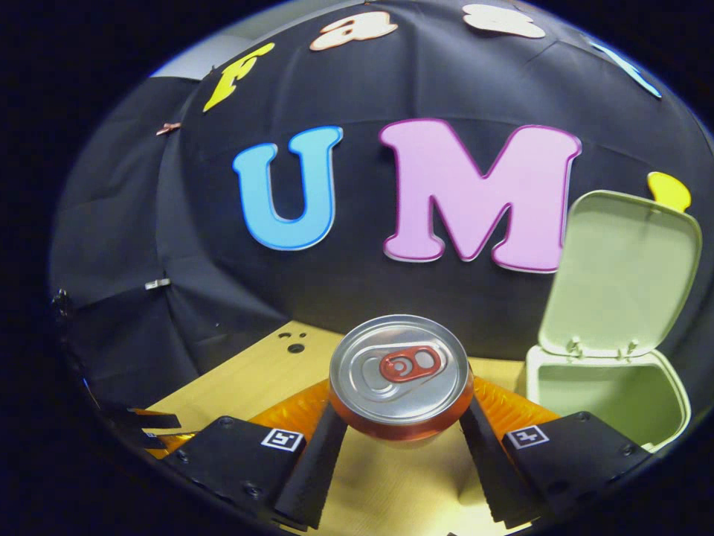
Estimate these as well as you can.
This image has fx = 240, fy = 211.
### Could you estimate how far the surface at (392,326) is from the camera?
around 0.102 m

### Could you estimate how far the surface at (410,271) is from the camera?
around 0.472 m

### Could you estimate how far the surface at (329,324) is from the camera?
around 0.712 m

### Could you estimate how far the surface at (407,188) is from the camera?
around 0.395 m

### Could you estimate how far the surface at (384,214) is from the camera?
around 0.440 m

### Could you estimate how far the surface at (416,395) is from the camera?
around 0.077 m

